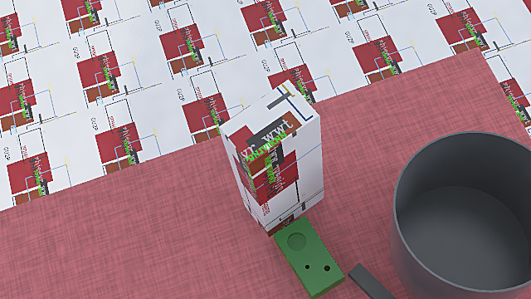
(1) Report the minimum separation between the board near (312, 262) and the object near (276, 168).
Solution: 0.5 centimetres
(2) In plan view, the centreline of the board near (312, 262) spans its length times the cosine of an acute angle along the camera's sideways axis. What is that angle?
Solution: 60°
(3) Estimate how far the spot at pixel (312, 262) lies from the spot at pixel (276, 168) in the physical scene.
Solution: 12.5 centimetres
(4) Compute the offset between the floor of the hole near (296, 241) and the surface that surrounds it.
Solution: 0.4 centimetres
